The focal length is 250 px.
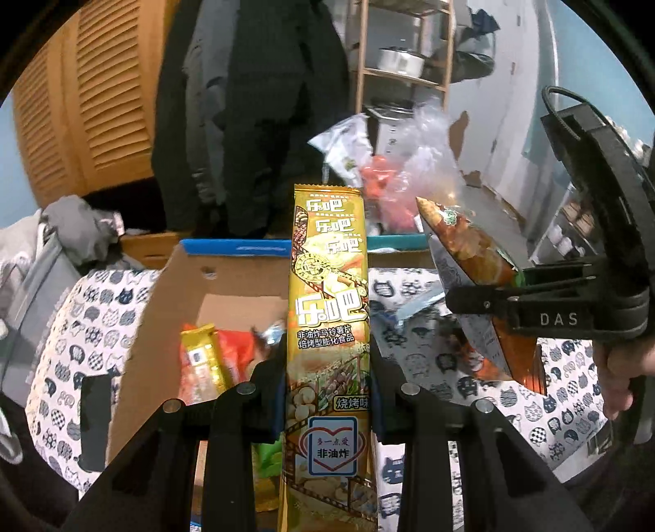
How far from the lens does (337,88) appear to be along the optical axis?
47.1 cm

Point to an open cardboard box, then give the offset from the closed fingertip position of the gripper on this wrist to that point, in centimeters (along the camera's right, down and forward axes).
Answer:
[172,295], offset (-19.0, -1.1, 13.9)

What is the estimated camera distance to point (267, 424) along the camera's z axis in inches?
2.66

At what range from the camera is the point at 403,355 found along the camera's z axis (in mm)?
318

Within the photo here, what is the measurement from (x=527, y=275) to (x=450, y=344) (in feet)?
0.741

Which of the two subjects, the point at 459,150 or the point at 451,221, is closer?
the point at 451,221

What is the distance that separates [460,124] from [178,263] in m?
1.825

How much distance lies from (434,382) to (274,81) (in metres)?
0.581

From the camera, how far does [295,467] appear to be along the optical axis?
75 millimetres

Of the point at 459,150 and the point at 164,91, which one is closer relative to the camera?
the point at 164,91

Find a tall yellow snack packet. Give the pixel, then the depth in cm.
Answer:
(328, 295), 10.2 cm

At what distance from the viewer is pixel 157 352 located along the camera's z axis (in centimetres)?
22.6

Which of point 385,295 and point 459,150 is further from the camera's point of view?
point 459,150

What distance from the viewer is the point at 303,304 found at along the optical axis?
0.329 ft

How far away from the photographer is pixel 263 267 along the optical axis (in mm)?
324

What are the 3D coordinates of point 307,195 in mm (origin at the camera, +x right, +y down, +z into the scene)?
(-9, -40, 121)

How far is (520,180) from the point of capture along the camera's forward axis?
129.0 centimetres

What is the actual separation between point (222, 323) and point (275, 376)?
11.05 inches

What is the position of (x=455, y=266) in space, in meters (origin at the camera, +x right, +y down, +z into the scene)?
(0.089, -0.006, 0.156)
